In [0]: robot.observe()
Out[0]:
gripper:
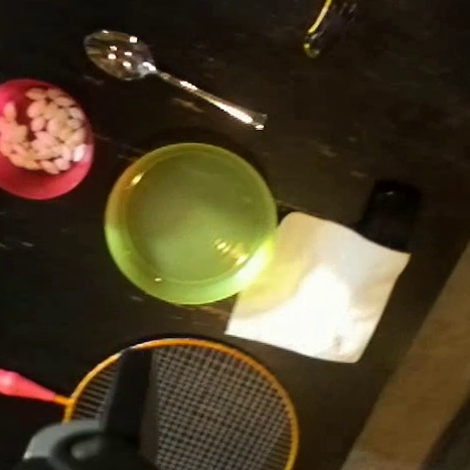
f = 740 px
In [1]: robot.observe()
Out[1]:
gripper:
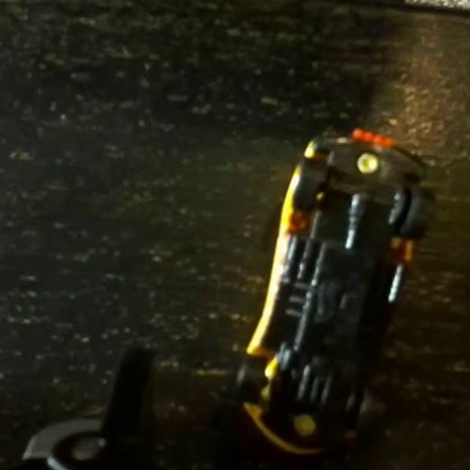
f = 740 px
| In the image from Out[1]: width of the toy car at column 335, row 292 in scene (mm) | 28 |
